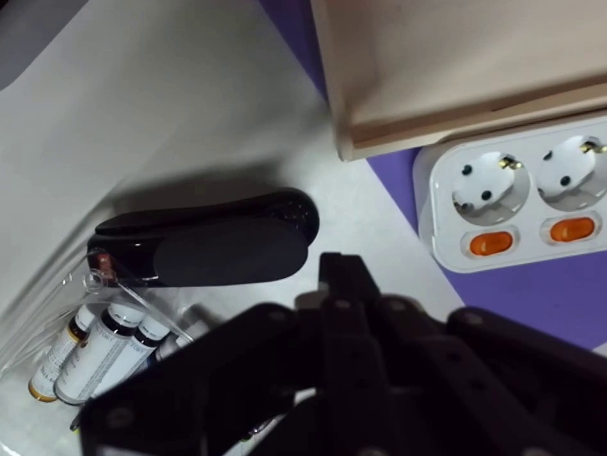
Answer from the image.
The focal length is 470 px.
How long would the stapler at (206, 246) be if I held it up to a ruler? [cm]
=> My estimate is 13.6 cm.
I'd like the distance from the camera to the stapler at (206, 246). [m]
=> Looks like 0.243 m.
